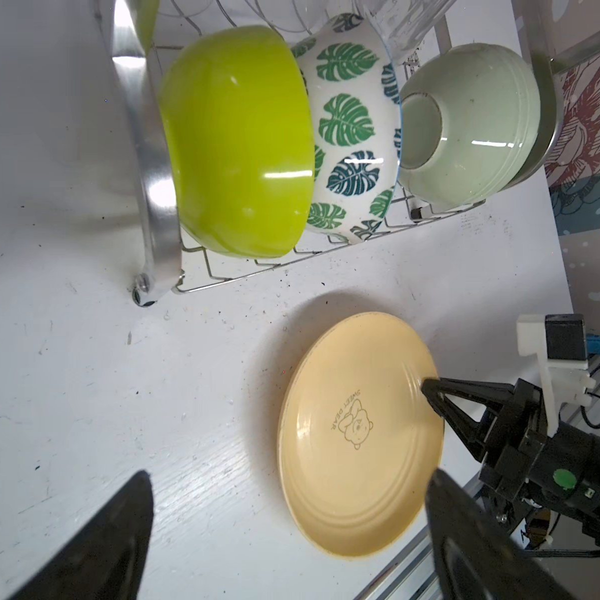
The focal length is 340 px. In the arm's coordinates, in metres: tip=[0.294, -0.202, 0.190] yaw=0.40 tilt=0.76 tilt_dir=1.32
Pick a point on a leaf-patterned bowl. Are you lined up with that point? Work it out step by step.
Leaf-patterned bowl: at (350, 130)
Where the gripper would land, going straight down: (162, 393)
Error right in the picture ≈ 0.054 m
Error up in the picture ≈ 0.131 m
Picture right, in the arm's axes = (cos(yaw), sin(yaw)) = (cos(0.40), sin(0.40)) = (0.921, 0.389)
Picture up, in the arm's axes = (-sin(yaw), cos(yaw)) = (-0.389, 0.921)
Move = error right * picture right + error up * picture up = 0.054 * (0.921, 0.389) + 0.131 * (-0.389, 0.921) = (-0.001, 0.142) m
Goal = tip + move = (0.294, -0.202) + (-0.001, 0.142) = (0.293, -0.060) m
Distance to move = sqrt((-0.001)^2 + 0.142^2) = 0.142 m
Lined up (within 0.02 m)? 0.142 >= 0.02, so no
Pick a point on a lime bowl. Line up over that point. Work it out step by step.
Lime bowl: at (235, 140)
Where the gripper would land, going straight down: (162, 393)
Error right in the picture ≈ -0.002 m
Error up in the picture ≈ 0.114 m
Picture right, in the arm's axes = (cos(yaw), sin(yaw)) = (cos(0.40), sin(0.40)) = (0.921, 0.389)
Picture up, in the arm's axes = (-sin(yaw), cos(yaw)) = (-0.389, 0.921)
Move = error right * picture right + error up * picture up = -0.002 * (0.921, 0.389) + 0.114 * (-0.389, 0.921) = (-0.046, 0.104) m
Goal = tip + move = (0.294, -0.202) + (-0.046, 0.104) = (0.248, -0.098) m
Distance to move = sqrt((-0.046)^2 + 0.104^2) = 0.114 m
Lined up before moving (within 0.02 m)? 0.114 >= 0.02, so no
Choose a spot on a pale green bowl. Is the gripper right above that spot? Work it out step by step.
Pale green bowl: at (470, 124)
Where the gripper would land, going straight down: (162, 393)
Error right in the picture ≈ 0.170 m
Error up in the picture ≈ 0.174 m
Picture right, in the arm's axes = (cos(yaw), sin(yaw)) = (cos(0.40), sin(0.40)) = (0.921, 0.389)
Picture up, in the arm's axes = (-sin(yaw), cos(yaw)) = (-0.389, 0.921)
Move = error right * picture right + error up * picture up = 0.170 * (0.921, 0.389) + 0.174 * (-0.389, 0.921) = (0.089, 0.226) m
Goal = tip + move = (0.294, -0.202) + (0.089, 0.226) = (0.383, 0.024) m
Distance to move = sqrt(0.089^2 + 0.226^2) = 0.243 m
Lined up (within 0.02 m)? 0.243 >= 0.02, so no
